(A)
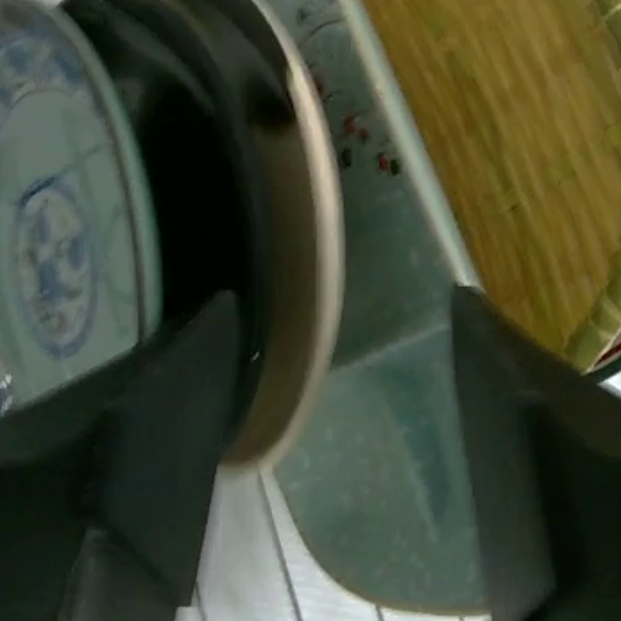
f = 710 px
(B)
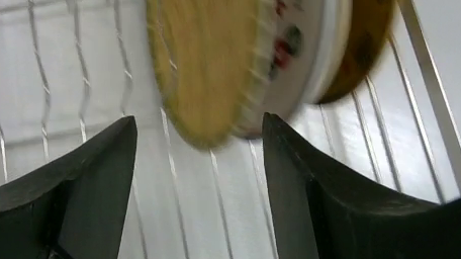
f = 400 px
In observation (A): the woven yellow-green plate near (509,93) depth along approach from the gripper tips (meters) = 0.076
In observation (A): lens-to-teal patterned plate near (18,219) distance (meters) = 0.218
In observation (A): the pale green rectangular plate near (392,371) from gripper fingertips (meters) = 0.040
